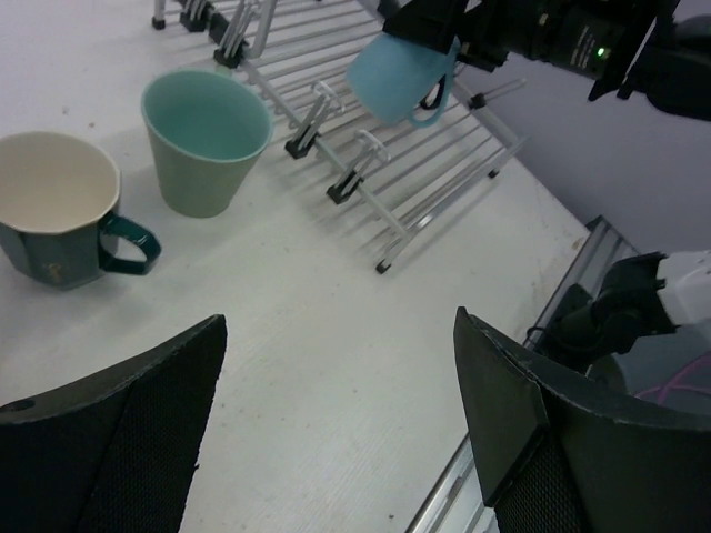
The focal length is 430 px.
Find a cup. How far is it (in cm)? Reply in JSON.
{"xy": [62, 228], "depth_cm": 28.4}
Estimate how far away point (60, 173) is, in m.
0.297
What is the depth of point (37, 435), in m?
0.063
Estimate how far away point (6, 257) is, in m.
0.348
